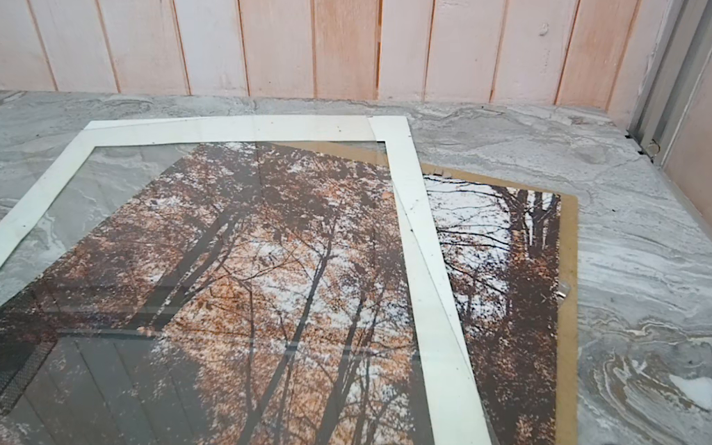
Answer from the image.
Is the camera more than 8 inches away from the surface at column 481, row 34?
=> yep
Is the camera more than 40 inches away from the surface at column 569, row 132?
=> nope
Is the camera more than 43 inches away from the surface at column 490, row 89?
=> nope
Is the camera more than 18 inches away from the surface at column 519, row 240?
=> nope
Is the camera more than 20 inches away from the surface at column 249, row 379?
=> nope
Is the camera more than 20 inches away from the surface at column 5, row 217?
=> nope
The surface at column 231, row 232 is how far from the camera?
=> 12.4 inches
